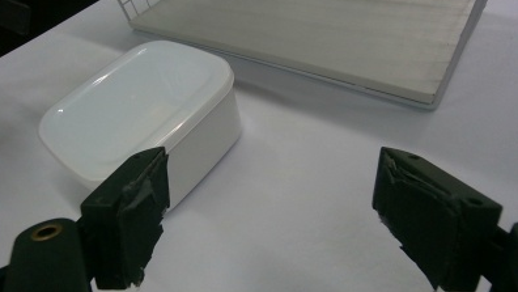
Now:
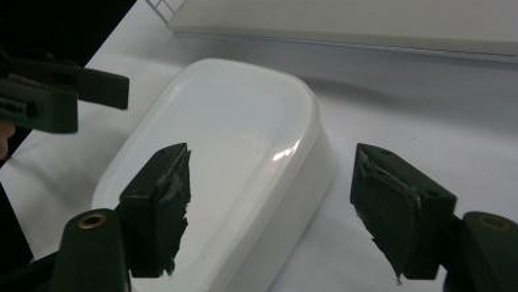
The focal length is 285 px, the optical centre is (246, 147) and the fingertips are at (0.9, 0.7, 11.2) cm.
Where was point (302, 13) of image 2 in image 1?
[240, 36]
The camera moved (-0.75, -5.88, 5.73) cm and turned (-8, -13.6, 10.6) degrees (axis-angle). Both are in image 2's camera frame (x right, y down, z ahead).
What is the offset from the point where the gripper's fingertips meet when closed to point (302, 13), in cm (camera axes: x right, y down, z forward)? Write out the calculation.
In image 1: (240, 36)
Lens distortion: small
Without the rotation = (240, 36) rotated by (8, 13.6, -10.6) degrees = (284, -18)
Parallax in y = -18 − 13 = -31 px
Pixels from centre = -18 − 147 = -165 px
Depth = (focal length × move down − pixels from centre × move ahead) / parallax = (285 × (-5.88) − (-165) × 5.73) / (-31) = (-1675.8 − (-945.45)) / (-31) = -730.35 / (-31) = 23.6 cm
Right of the camera = (x − centre x) × depth / focal length = (302 − 246) × 23.6 / 285 = 4.6 cm
Down from the camera = (y − centre y) × depth / focal length = (13 − 147) × 23.6 / 285 = -11.1 cm
Offset = (right, down, depth) − fingertips = (4.6, -11.1, 23.6) − (0.9, 0.7, 11.2) = (3.7, -11.8, 12.4) cm
Would the fingertips close on that exact spot? no
